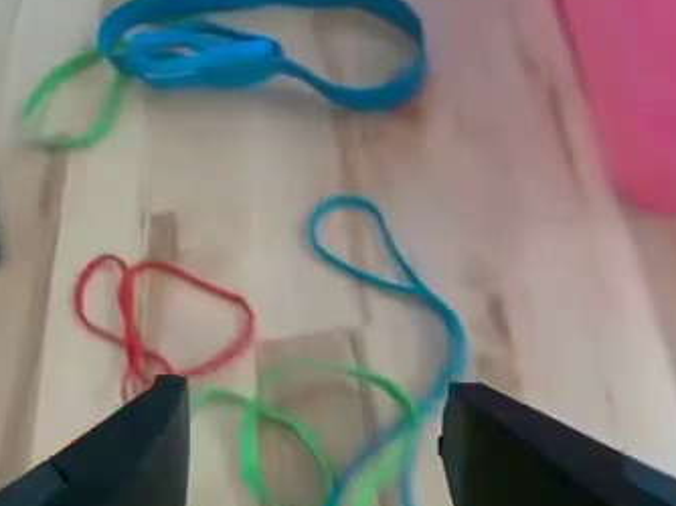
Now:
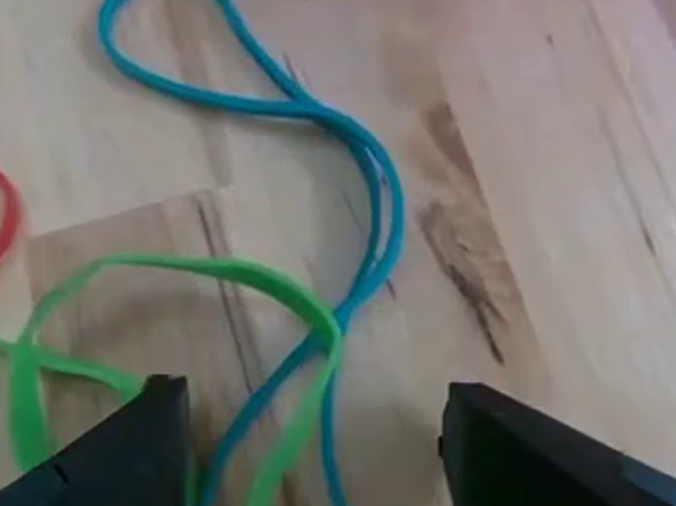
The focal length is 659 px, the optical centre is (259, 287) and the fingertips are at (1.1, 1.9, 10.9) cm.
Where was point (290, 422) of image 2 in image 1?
[389, 462]
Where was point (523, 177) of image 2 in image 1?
[540, 347]
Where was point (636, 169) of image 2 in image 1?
[609, 354]
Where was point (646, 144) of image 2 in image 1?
[618, 340]
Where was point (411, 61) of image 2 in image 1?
[483, 267]
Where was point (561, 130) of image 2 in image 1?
[567, 323]
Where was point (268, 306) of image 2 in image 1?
[384, 398]
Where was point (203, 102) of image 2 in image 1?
[361, 276]
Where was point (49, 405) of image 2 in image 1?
[259, 434]
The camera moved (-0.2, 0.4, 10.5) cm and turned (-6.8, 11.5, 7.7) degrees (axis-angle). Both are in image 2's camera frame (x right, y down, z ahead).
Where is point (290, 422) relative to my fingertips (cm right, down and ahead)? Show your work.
Match in image 1: (389, 462)
Lens distortion: small
With the camera's turn undone = (389, 462) rotated by (6.8, -11.5, -7.7) degrees = (270, 368)
Shift in y = 368 - 422 = -54 px
Pixels from centre = 368 - 287 = 81 px
Depth = (focal length * move down - pixels from centre * move ahead) / shift = (659 * 0.4 - 81 * 10.5) / (-54) = (263.6 - 850.5) / (-54) = -586.9 / (-54) = 10.9 cm
Right of the camera = (x - centre x) * depth / focal length = (290 - 259) * 10.9 / 659 = 0.5 cm
Down from the camera = (y - centre y) * depth / focal length = (422 - 287) * 10.9 / 659 = 2.2 cm
From the fingertips = (right, down, depth) - fingertips = (0.5, 2.2, 10.9) - (1.1, 1.9, 10.9) = (-0.6, 0.3, 0.0) cm
Is that point where the fingertips would close? yes
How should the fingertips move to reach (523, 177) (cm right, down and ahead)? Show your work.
Match in image 1: (540, 347)
Lens distortion: small
With the camera's turn undone = (540, 347) rotated by (6.8, -11.5, -7.7) degrees = (394, 240)
Shift in x = 394 - 523 = -129 px
Pixels from centre = 394 - 259 = 135 px
Depth = (focal length * move right - pixels from centre * move ahead) / shift = (659 * (-0.2) - 135 * 10.5) / (-129) = (-131.8 - 1417.5) / (-129) = -1549.3 / (-129) = 12.0 cm
Right of the camera = (x - centre x) * depth / focal length = (523 - 259) * 12.0 / 659 = 4.8 cm
Down from the camera = (y - centre y) * depth / focal length = (177 - 287) * 12.0 / 659 = -2.0 cm
From the fingertips = (right, down, depth) - fingertips = (4.8, -2.0, 12.0) - (1.1, 1.9, 10.9) = (3.7, -3.9, 1.1) cm
Is that point where the fingertips would close? no
